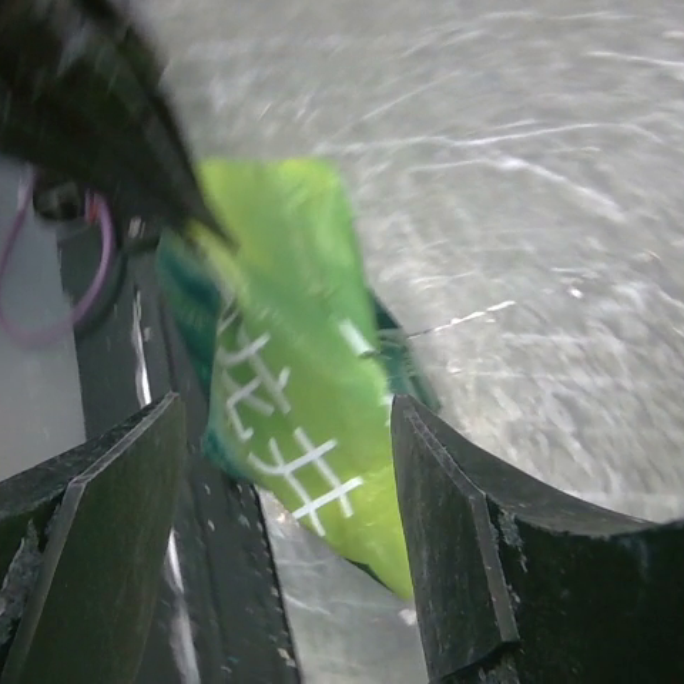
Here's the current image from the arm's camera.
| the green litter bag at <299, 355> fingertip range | 0.066 m |
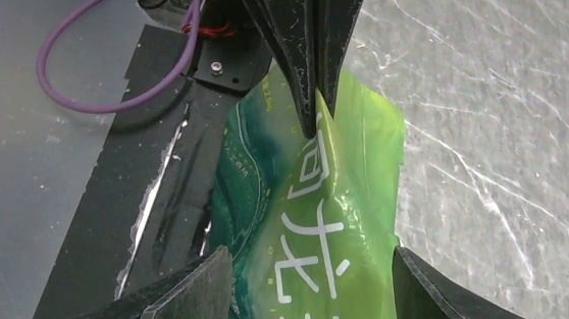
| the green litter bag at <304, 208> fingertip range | 0.034 m |
